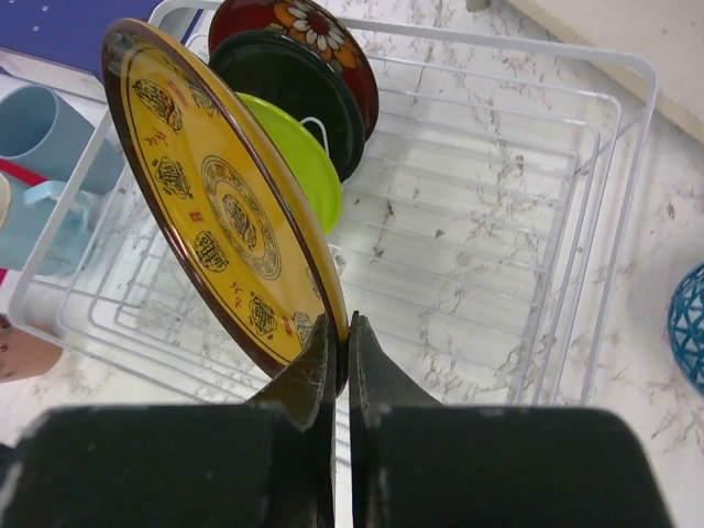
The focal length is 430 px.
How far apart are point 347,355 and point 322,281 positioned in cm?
2.3

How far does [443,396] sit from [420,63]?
326 mm

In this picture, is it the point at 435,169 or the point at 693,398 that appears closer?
the point at 693,398

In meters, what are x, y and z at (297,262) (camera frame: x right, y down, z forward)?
(-0.019, -0.001, 0.157)

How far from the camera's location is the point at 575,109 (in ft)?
1.300

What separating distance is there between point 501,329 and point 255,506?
1.164ft

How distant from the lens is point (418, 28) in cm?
31.5

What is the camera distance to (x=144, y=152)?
0.197m

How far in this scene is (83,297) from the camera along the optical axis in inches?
17.74

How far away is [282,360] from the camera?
201 mm

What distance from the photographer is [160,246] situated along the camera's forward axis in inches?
17.58

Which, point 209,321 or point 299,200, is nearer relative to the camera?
point 299,200

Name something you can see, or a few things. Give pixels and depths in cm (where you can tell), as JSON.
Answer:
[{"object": "yellow-brown patterned plate", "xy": [208, 220], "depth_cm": 20.6}, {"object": "dish rack", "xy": [636, 165]}, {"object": "small blue patterned dish", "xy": [686, 330], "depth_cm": 27.0}]

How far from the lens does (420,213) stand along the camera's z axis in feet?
1.310

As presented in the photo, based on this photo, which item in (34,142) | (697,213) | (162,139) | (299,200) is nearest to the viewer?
(299,200)

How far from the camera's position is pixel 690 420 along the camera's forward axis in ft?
1.036

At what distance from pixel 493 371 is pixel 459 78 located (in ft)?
0.935

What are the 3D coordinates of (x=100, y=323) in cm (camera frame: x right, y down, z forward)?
(-25.5, 6.0, 43.7)
